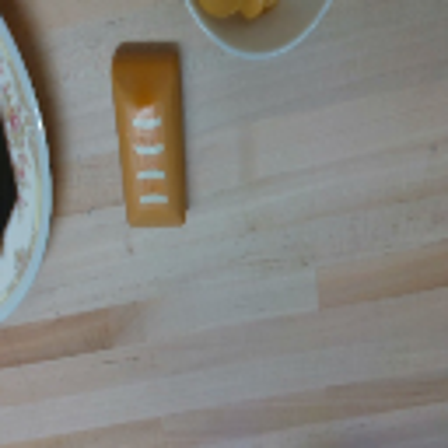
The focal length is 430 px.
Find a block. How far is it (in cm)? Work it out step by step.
Location: (148, 134)
Edges: (119, 136), (182, 133)
Span in pixels = √((182 − 119)² + (136 − 133)²) = 63 px
Actual span ≈ 4.6 cm
Distance from the camera = focal length × actual span / span in pixels = 430 × 4.6 / 63 = 31.4 cm
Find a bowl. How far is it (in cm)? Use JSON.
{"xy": [264, 29], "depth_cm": 27.7}
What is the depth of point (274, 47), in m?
0.268
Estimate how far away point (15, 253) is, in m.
0.362
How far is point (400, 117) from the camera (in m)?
0.335
